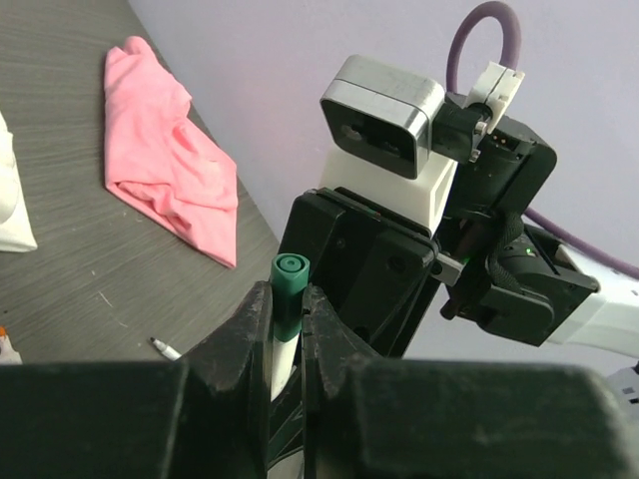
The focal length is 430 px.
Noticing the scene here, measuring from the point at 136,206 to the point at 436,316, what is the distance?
0.51m

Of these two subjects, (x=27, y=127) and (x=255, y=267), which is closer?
(x=27, y=127)

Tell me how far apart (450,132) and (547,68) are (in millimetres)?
544

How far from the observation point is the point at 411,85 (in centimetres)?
15.8

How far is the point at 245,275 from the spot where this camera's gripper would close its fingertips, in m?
0.43

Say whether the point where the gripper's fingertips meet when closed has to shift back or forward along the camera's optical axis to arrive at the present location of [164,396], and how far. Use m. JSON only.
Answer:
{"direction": "back", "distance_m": 0.113}

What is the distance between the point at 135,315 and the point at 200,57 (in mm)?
480

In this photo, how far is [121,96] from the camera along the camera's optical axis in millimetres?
469

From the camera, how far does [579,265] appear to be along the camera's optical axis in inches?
11.63

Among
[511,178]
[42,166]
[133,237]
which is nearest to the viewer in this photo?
[511,178]

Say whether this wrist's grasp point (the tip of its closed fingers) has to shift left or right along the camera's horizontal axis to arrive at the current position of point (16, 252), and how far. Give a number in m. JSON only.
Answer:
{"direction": "left", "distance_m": 0.209}

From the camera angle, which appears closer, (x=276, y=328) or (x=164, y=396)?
(x=164, y=396)

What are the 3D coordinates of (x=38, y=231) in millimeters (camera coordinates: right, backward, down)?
(-221, -324, -7)

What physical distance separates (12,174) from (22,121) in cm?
8.6

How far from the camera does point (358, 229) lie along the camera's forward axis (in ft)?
0.62

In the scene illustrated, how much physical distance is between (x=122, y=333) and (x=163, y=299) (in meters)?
0.07

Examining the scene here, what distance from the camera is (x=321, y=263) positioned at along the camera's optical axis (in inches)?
7.47

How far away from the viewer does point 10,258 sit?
0.963ft

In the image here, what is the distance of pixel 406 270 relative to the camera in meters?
0.17

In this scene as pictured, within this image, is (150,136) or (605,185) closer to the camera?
(150,136)

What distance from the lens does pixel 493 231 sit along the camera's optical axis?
259 millimetres

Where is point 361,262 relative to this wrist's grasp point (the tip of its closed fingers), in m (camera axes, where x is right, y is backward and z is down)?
(0.030, -0.041, -0.009)

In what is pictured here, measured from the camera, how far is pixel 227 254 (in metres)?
0.53

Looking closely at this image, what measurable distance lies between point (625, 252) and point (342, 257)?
2.016 ft

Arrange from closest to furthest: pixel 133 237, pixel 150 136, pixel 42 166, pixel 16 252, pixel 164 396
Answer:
pixel 164 396 < pixel 16 252 < pixel 42 166 < pixel 133 237 < pixel 150 136

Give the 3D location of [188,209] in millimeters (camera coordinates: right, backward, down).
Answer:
(-154, -496, -35)

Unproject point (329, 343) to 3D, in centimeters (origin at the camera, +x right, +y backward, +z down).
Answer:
(0.2, -9.2, 2.2)
